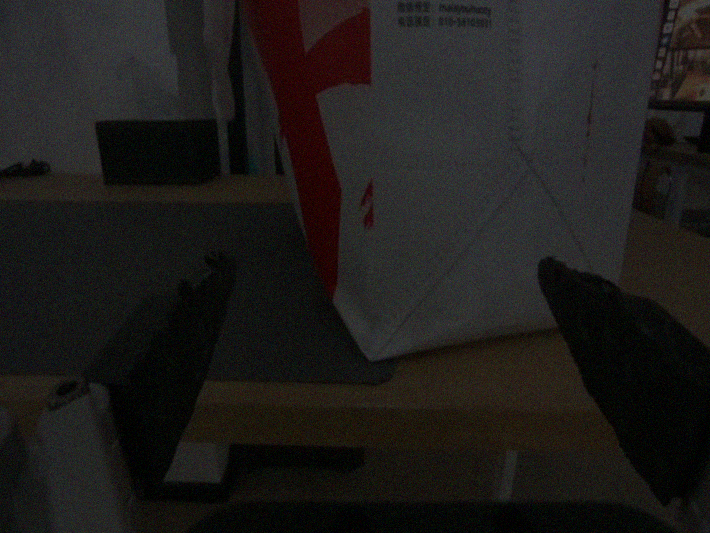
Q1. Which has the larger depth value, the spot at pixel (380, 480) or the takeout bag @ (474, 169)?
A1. the spot at pixel (380, 480)

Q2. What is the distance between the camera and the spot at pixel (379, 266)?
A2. 21.7 cm

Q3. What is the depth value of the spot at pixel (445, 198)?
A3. 21.2 cm

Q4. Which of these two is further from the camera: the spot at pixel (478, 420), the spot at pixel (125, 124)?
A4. the spot at pixel (125, 124)

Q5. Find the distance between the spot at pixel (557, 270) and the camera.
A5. 11.5 cm

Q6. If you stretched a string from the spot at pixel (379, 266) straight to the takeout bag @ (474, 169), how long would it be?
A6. 7.0 cm

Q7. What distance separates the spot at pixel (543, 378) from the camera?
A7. 21.1 cm

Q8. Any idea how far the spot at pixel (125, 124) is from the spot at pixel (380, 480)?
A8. 103.2 cm

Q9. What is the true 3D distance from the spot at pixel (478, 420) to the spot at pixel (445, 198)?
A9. 9.5 cm

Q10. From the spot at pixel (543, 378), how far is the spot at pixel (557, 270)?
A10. 11.7 cm

